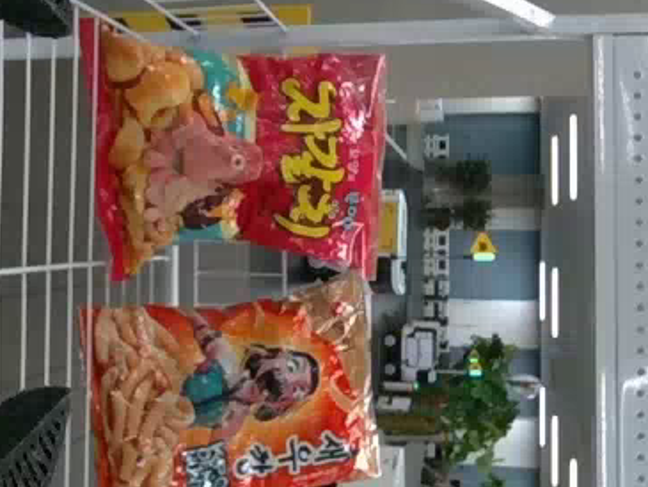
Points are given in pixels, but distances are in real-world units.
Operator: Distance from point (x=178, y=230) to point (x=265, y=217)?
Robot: 62 mm
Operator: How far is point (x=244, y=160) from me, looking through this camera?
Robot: 465 mm
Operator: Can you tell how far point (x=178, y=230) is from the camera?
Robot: 489 mm
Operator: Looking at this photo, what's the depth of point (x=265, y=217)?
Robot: 503 mm
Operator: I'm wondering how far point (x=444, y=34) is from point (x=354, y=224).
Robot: 165 mm
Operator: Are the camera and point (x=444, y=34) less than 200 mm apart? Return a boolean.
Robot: false
